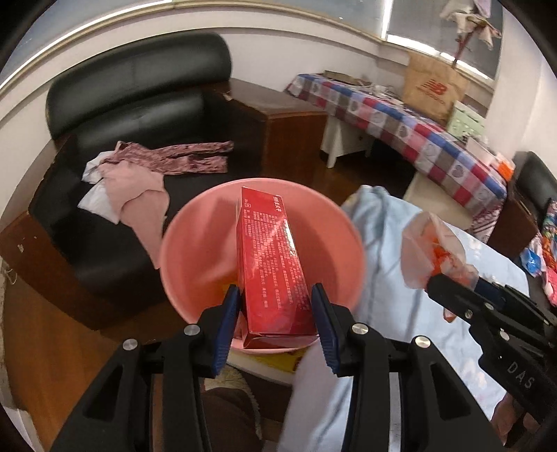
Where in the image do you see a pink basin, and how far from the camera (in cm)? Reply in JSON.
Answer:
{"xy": [195, 243], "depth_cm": 27.5}

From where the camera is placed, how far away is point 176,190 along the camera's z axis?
19.33 inches

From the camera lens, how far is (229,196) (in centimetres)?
29.2

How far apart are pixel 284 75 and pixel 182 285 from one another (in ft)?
4.385

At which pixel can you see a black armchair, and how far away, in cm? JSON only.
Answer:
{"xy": [139, 114], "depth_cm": 56.7}

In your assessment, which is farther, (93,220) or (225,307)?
(93,220)

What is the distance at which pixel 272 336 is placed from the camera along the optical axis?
9.8 cm

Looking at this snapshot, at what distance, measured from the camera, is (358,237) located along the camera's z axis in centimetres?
24.0

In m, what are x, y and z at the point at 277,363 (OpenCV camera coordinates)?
(0.001, 0.251, 0.370)

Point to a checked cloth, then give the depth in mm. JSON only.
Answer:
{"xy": [417, 128], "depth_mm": 687}

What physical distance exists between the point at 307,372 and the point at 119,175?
24.87 inches

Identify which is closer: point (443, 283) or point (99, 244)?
point (443, 283)

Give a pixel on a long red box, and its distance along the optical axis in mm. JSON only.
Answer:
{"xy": [275, 264], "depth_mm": 132}

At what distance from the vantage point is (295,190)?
0.295 m

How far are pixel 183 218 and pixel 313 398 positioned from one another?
248 mm

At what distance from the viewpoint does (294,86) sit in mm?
1106

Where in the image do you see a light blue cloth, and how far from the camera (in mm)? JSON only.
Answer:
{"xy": [390, 264], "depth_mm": 258}

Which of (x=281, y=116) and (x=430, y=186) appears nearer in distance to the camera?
(x=281, y=116)

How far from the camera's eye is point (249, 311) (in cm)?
10.2

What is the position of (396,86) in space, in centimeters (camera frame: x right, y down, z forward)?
(96.1, -121.3, 121.2)

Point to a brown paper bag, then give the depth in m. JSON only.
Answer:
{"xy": [433, 90], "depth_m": 0.738}

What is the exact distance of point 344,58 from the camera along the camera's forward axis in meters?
1.107

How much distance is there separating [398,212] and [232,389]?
0.502 metres
